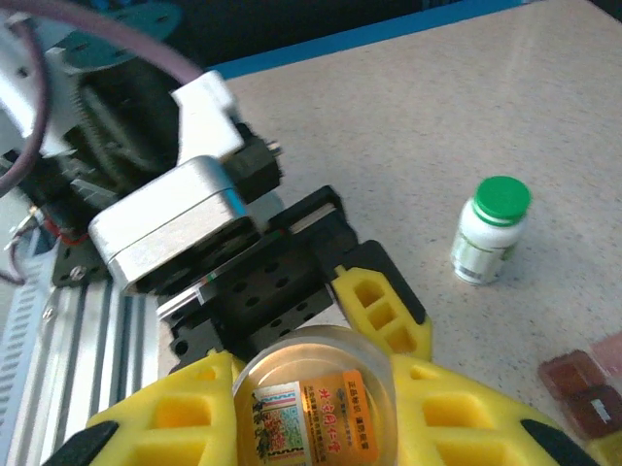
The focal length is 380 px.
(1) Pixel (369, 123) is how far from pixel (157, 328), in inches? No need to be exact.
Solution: 14 inches.
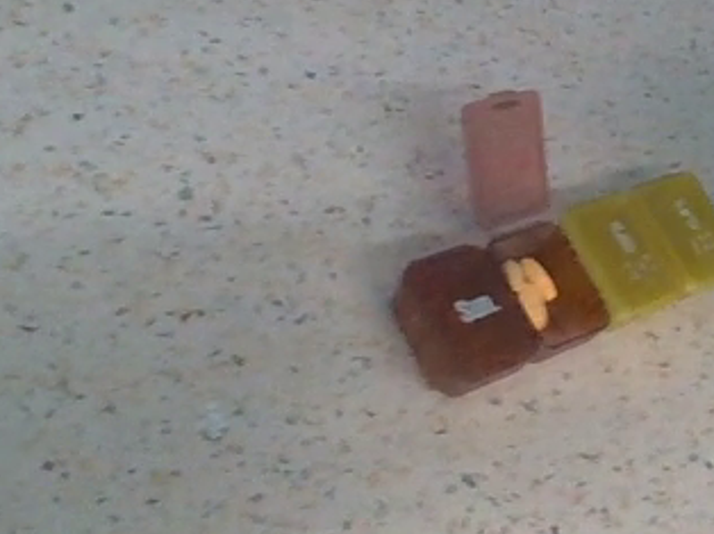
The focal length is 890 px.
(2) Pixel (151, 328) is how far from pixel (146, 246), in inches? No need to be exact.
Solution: 1 inch.
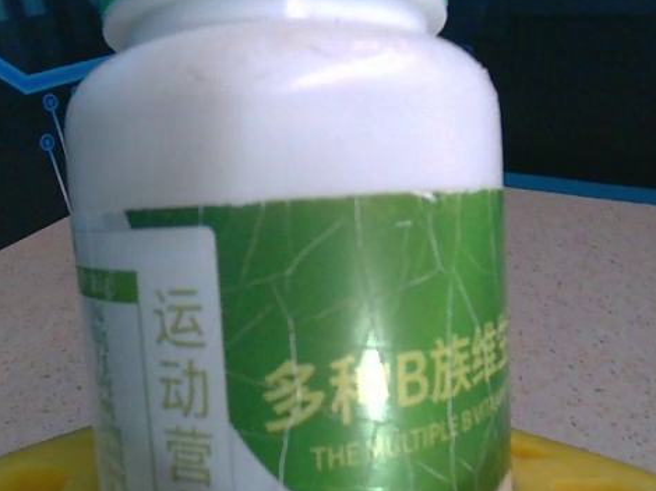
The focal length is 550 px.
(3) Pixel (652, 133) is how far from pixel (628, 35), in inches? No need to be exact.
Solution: 4 inches.
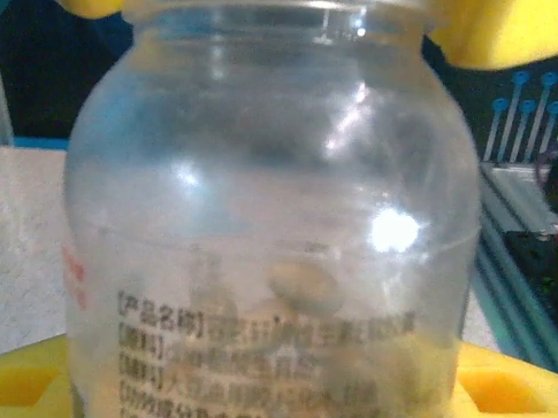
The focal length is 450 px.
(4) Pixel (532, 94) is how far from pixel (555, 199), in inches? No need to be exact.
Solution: 13 inches.
